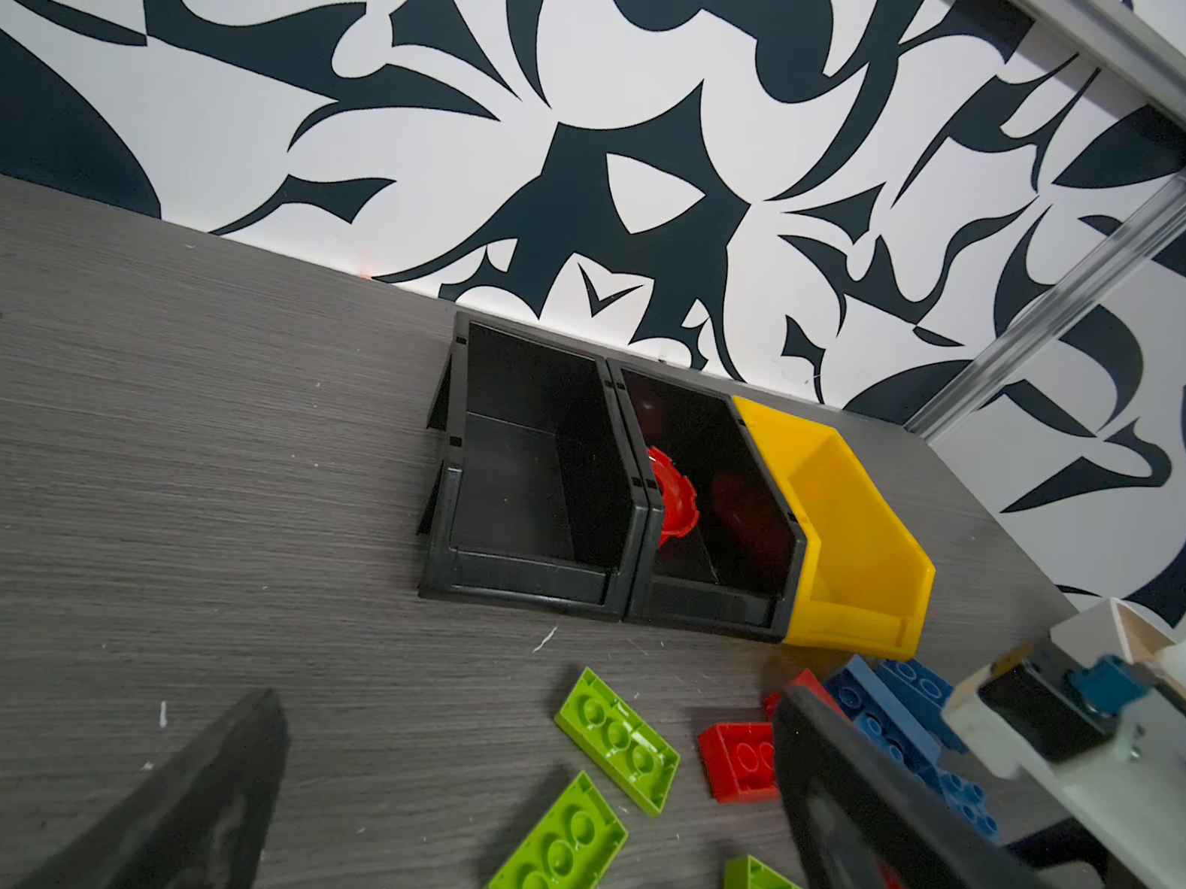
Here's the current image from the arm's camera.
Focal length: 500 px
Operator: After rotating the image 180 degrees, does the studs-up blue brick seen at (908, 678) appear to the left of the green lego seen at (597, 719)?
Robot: yes
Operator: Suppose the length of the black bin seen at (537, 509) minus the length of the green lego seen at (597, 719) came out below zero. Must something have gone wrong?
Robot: yes
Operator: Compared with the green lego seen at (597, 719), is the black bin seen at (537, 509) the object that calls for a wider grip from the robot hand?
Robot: yes
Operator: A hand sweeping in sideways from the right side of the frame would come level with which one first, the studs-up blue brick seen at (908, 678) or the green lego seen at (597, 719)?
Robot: the studs-up blue brick
